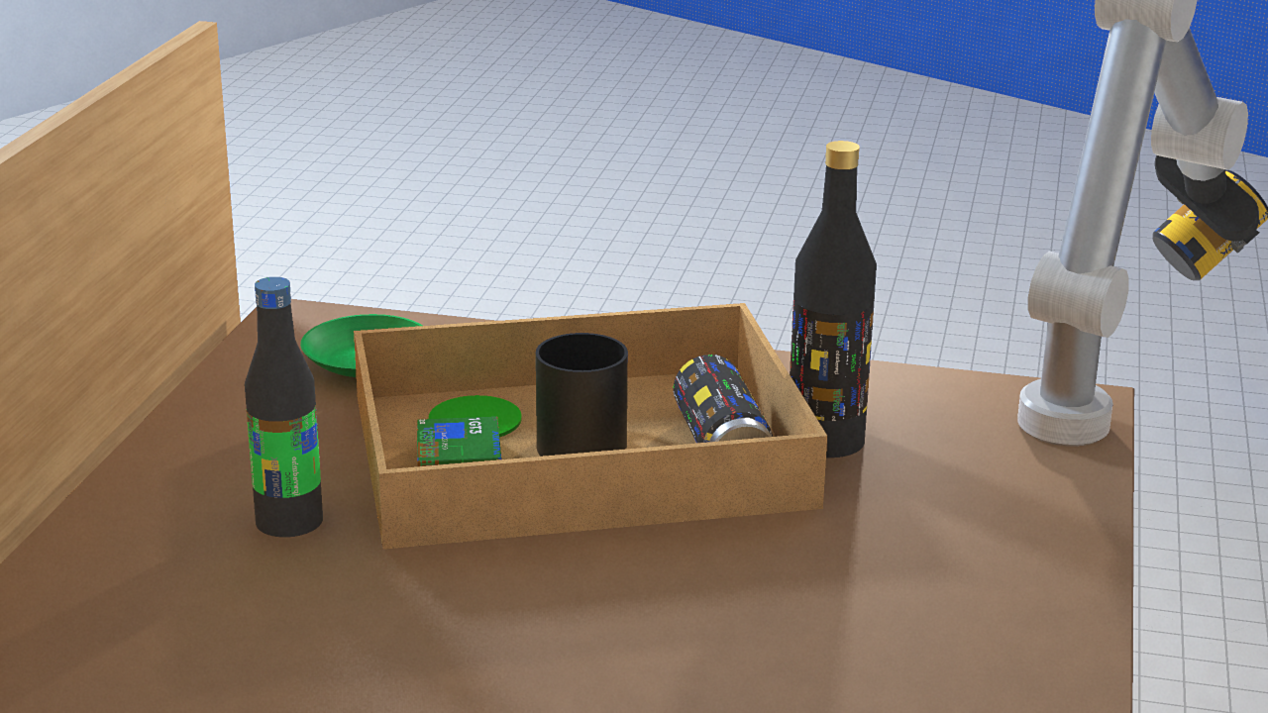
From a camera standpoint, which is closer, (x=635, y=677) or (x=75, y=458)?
(x=635, y=677)

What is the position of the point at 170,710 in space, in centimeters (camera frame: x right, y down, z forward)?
(-35.4, 27.1, 153.0)

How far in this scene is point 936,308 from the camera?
149.09 inches

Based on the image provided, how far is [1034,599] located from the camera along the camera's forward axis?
1.687m

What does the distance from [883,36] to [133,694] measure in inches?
154.06

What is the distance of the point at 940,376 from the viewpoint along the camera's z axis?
6.810 feet

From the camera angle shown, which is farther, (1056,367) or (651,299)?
(651,299)

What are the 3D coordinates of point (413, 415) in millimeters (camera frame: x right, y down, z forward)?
(-218, 58, 1976)

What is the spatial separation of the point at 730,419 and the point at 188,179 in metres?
0.664

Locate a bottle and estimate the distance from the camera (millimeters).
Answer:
[835,309], 1845 millimeters

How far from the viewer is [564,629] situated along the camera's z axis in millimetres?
1638

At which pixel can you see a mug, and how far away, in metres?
[581, 394], 1.847 metres

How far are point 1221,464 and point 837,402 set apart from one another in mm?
1551

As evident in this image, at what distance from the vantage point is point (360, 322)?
7.000ft

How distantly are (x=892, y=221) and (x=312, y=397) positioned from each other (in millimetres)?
2613

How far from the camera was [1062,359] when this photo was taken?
6.298 ft

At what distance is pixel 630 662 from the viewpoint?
1595 millimetres

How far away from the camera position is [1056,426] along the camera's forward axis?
192.9cm

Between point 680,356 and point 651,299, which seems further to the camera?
point 651,299
